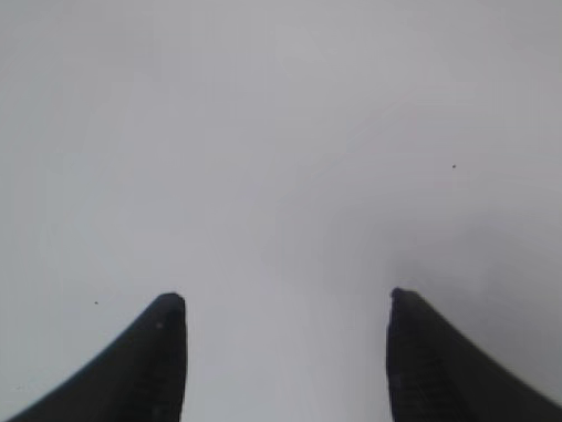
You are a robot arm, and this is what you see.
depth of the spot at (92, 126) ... 14 in
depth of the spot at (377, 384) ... 13 in
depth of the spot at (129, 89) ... 14 in
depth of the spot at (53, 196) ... 14 in
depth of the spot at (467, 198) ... 12 in
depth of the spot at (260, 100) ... 13 in
